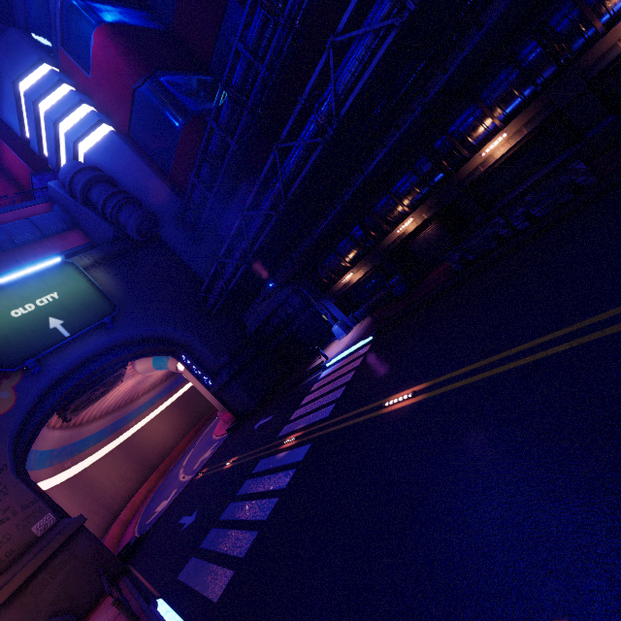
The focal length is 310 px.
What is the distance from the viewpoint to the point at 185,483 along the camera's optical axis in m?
25.5

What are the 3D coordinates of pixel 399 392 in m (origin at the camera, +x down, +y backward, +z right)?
(2.44, -9.26, 2.65)

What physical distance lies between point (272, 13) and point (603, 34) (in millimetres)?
14814

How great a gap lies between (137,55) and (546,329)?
3440cm

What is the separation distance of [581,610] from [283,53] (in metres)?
23.4

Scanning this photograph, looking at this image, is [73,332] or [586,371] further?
[73,332]

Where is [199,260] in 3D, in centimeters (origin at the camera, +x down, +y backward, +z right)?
(-466, -2895, -1036)

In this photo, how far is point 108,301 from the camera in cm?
2359

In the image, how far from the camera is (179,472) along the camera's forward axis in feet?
115

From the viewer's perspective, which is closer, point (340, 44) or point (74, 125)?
point (340, 44)

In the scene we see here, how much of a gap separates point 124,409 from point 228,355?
29.2 metres

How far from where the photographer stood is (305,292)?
71.7 ft

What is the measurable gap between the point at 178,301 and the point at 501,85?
2565 centimetres

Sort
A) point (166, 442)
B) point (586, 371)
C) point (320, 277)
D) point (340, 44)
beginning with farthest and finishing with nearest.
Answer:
point (166, 442), point (320, 277), point (340, 44), point (586, 371)

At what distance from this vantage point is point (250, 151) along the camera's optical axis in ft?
89.7

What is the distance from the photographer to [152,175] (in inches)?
1135

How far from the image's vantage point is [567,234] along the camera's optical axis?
900 cm

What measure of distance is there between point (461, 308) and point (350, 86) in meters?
10.5

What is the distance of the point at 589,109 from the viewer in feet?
37.4

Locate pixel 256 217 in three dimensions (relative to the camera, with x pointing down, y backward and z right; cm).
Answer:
(-616, -2066, -358)

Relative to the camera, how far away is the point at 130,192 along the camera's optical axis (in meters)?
28.6

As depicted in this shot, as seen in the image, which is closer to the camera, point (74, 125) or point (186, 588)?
point (186, 588)

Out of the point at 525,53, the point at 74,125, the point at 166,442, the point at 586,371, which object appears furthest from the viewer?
the point at 166,442
